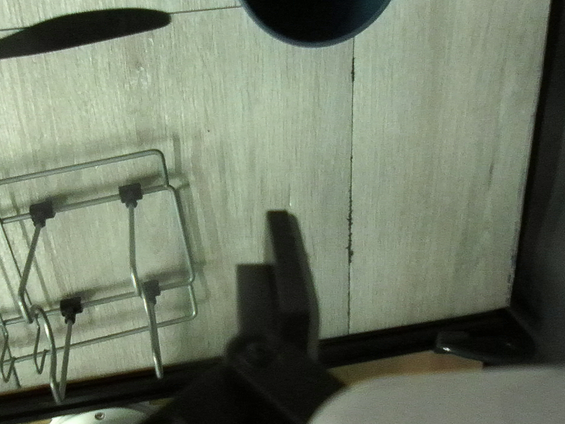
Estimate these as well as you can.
Query: depth from camera for the point at x=508, y=355
Tell me briefly.
Result: Maybe 602 millimeters.
Query: Which is further into the scene, the point at x=385, y=48 or the point at x=372, y=423? Answer in a sentence.
Result: The point at x=385, y=48, it's more distant.
Query: What is the distance between the camera and the point at x=80, y=212? Tell me briefly.
Result: About 474 millimeters.
Query: How far back from the lens is the point at x=9, y=156? Tell me briefly.
Result: About 442 millimeters.
Query: Is the point at x=31, y=50 in excess of 800 millimeters from the lens?
Result: no
Query: Let me know the depth of the point at x=205, y=306. Tell me briefly.
Result: 539 millimeters from the camera.
